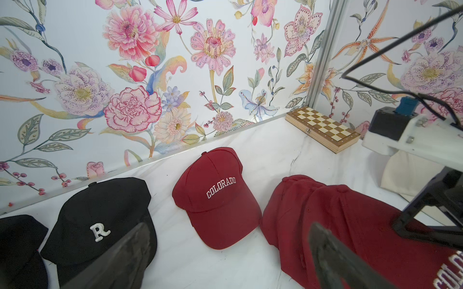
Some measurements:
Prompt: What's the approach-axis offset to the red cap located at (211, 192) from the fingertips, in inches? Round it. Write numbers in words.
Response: eight inches

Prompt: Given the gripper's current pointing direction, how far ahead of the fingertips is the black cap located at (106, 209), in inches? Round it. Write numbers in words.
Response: seven inches

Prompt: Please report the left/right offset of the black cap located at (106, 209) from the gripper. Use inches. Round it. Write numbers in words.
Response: left: ten inches

